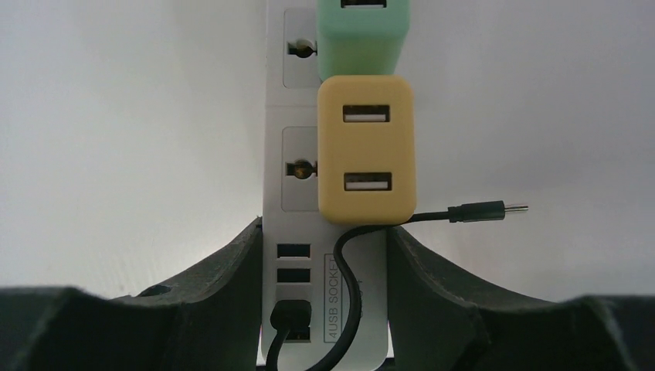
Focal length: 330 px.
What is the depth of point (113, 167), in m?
0.219
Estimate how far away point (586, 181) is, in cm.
18.4
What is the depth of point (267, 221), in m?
0.121
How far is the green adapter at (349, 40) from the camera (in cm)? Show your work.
Actual size ~ 2.5 cm
Endpoints: (316, 40), (404, 40)
Size in pixels = 404 - 316 = 88 px
Depth = focal length * actual size / size in pixels = 330 * 2.5 / 88 = 9.4 cm
